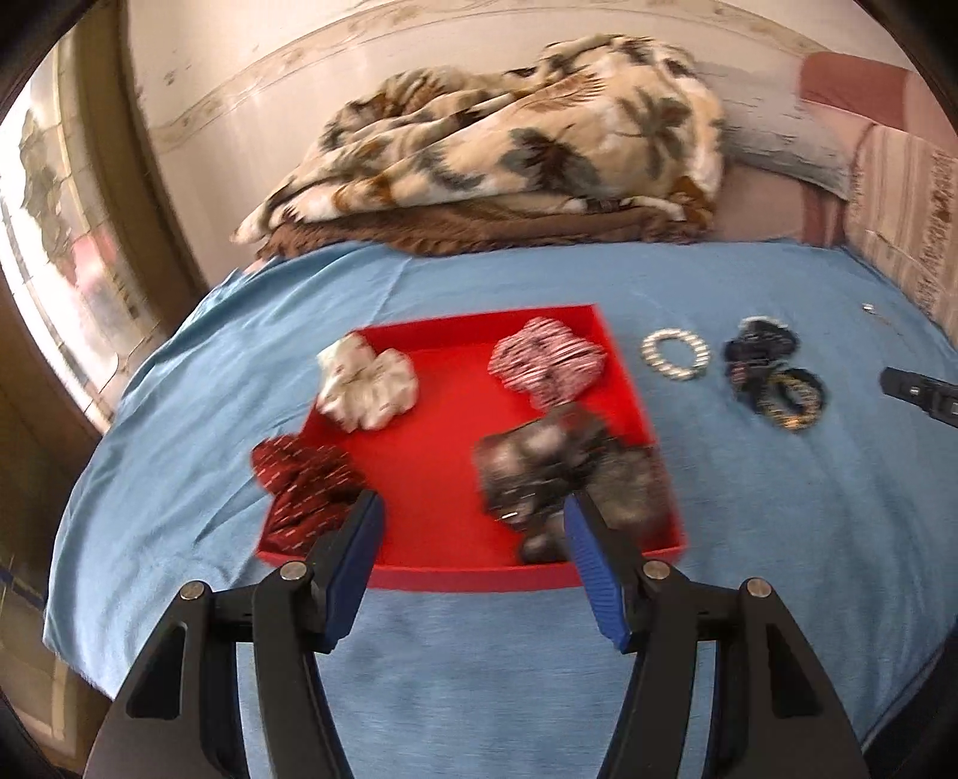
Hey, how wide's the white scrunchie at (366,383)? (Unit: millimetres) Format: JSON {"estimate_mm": 79}
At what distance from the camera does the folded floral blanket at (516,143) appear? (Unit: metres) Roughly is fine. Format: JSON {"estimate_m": 0.43}
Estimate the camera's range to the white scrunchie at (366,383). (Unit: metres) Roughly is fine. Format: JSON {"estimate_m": 0.28}
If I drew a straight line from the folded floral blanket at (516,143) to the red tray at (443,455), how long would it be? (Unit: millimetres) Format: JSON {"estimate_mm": 445}
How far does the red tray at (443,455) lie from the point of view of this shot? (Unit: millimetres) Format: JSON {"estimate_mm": 256}
